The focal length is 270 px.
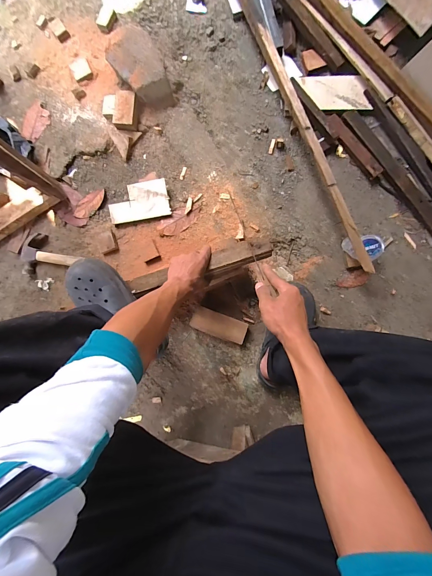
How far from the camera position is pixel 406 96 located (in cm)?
67.2

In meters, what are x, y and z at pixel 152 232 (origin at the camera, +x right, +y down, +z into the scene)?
(-0.185, -0.160, 0.788)

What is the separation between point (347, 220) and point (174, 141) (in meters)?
0.538

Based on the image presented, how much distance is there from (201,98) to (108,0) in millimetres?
455

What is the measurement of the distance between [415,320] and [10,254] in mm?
1185

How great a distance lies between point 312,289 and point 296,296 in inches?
13.54

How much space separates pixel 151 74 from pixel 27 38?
1.668 ft

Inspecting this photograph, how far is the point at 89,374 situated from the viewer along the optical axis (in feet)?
0.854

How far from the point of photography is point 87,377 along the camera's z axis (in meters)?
0.258

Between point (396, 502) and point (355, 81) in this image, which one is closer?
point (396, 502)

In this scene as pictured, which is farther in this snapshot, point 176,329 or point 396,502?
point 176,329

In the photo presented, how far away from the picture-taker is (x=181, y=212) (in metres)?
0.785

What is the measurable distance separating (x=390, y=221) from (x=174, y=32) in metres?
0.862

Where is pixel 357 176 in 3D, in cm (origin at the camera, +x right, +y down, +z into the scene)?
(39.1, -30.8, 74.8)

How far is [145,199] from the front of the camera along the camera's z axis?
2.542 ft

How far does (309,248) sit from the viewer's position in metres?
0.753

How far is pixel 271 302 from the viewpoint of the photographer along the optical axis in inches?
16.44

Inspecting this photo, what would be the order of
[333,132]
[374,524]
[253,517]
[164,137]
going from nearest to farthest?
1. [374,524]
2. [253,517]
3. [333,132]
4. [164,137]

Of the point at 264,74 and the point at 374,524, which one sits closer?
the point at 374,524

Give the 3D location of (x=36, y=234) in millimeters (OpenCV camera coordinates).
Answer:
(-535, -160, 806)

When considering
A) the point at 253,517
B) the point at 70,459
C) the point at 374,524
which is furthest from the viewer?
the point at 253,517

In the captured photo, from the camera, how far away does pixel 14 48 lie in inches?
34.89

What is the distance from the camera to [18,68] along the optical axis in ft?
2.845
